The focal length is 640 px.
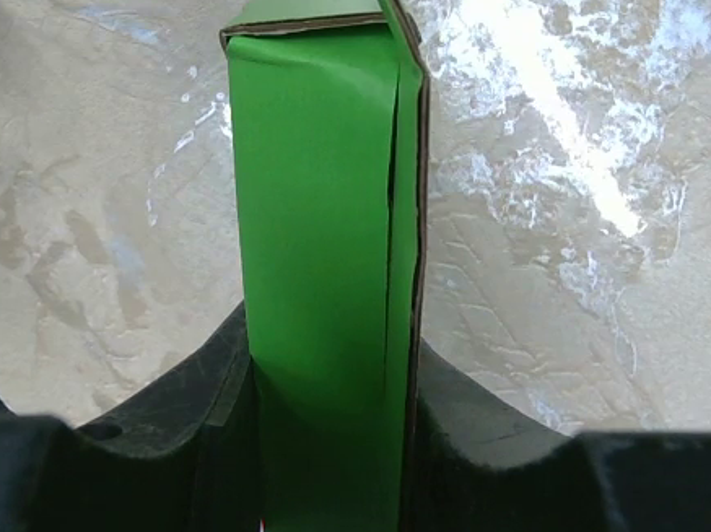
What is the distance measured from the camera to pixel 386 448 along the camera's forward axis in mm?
98

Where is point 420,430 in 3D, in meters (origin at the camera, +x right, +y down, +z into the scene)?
(0.008, 0.020, 0.079)

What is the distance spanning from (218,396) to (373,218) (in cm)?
3.2

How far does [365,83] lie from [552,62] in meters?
0.11

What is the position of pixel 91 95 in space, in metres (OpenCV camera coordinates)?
(-0.075, -0.049, 0.177)

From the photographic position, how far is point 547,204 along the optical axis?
18.4 centimetres

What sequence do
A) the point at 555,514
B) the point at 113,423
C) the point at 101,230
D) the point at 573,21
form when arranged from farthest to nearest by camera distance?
the point at 101,230, the point at 573,21, the point at 113,423, the point at 555,514

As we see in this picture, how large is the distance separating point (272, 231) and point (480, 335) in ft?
0.40

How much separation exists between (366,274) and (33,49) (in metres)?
0.14

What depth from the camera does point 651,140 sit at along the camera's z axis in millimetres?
176

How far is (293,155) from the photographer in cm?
8.5

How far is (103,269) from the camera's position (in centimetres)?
19.7

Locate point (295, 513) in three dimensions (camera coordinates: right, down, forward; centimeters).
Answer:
(-1.0, 4.2, 11.0)

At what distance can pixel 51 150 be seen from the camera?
0.602 ft

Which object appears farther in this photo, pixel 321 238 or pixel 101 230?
pixel 101 230

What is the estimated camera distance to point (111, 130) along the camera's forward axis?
181 mm

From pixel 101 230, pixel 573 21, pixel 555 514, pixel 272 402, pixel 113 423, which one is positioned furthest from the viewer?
pixel 101 230

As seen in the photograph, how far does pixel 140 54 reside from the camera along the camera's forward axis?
173 mm

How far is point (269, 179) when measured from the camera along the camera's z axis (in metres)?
0.09

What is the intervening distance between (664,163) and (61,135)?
17.2 centimetres

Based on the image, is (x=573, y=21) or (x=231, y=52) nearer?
(x=231, y=52)

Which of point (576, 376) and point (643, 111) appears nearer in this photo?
point (643, 111)

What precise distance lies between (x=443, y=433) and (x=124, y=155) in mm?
144
